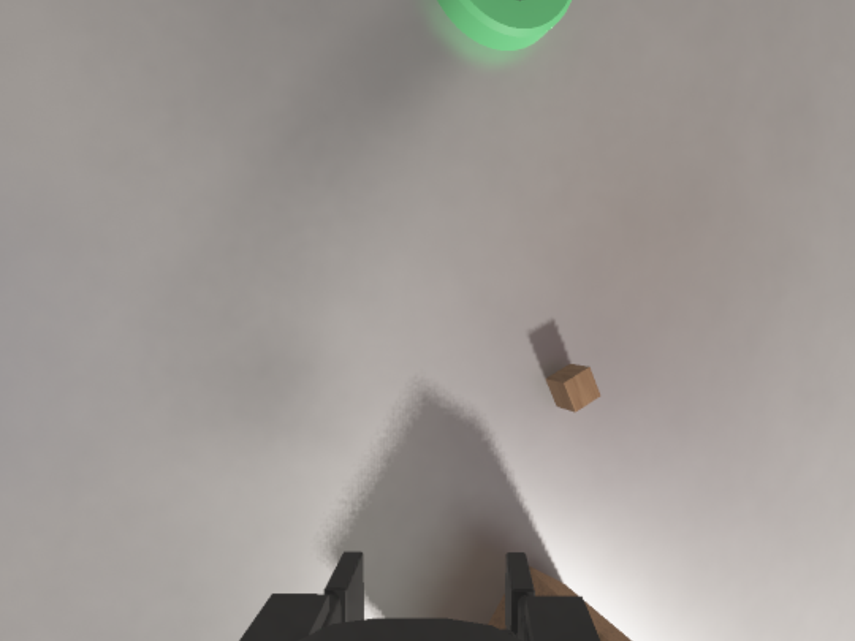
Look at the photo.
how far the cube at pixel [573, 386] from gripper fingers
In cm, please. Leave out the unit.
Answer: 19.7
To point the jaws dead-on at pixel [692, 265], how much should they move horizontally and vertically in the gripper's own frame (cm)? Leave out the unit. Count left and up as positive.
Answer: -17.7, 11.9
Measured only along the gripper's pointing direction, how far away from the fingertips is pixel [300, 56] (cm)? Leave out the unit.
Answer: 13.2
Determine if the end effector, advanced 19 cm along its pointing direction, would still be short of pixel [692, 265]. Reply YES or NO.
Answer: YES
